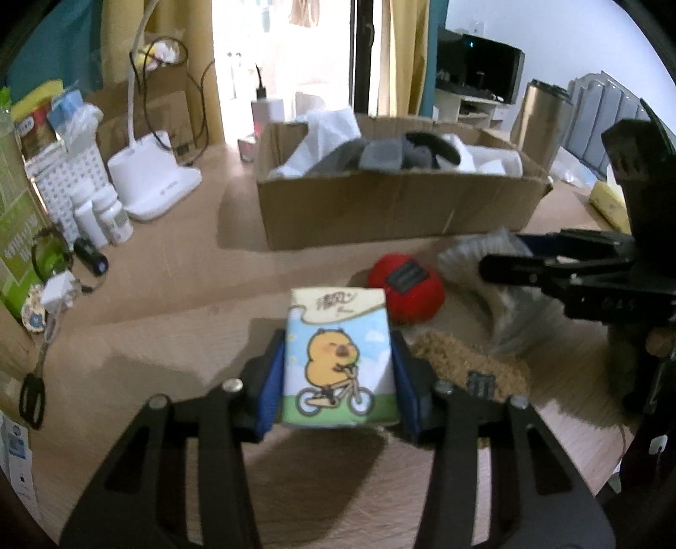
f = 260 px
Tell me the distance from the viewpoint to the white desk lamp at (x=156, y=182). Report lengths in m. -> 0.25
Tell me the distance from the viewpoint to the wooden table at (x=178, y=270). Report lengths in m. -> 0.19
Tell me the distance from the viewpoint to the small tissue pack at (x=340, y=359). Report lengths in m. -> 0.10
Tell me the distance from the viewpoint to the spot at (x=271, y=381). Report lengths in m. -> 0.08
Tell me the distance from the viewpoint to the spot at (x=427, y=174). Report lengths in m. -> 0.15
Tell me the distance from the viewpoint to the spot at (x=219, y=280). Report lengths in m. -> 0.18
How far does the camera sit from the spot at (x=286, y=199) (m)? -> 0.16
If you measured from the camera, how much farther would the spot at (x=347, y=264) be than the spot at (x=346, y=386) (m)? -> 0.10
